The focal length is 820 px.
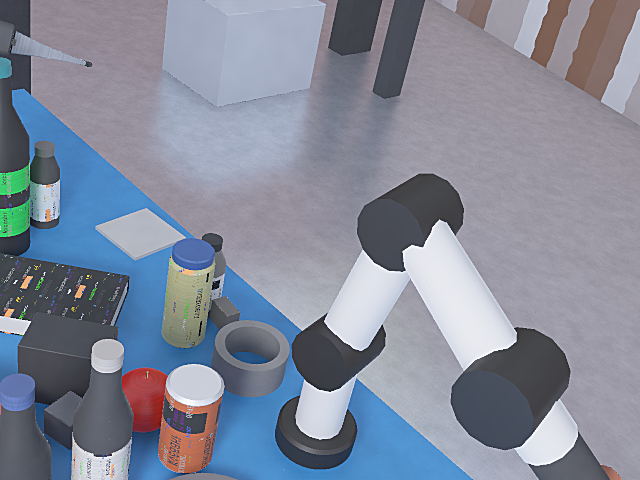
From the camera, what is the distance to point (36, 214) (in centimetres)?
129.6

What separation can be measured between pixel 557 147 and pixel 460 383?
331.1cm

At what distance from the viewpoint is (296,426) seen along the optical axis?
101.8 centimetres

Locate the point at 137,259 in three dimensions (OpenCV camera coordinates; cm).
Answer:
(-28.9, 3.1, 129.2)

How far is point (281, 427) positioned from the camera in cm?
101.5

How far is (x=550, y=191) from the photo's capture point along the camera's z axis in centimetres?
342.8

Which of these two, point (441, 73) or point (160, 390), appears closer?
point (160, 390)

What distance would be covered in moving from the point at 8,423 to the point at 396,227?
40.2 centimetres

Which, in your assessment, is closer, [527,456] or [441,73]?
[527,456]

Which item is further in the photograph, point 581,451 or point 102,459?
point 102,459

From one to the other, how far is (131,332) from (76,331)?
15.5 centimetres

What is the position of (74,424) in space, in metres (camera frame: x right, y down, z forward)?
(-0.248, 0.186, 0.824)

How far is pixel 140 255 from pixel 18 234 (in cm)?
18.5

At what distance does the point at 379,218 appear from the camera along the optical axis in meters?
0.81

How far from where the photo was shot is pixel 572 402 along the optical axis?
2342 mm

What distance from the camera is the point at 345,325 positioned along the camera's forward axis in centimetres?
90.3

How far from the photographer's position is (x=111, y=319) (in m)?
1.12
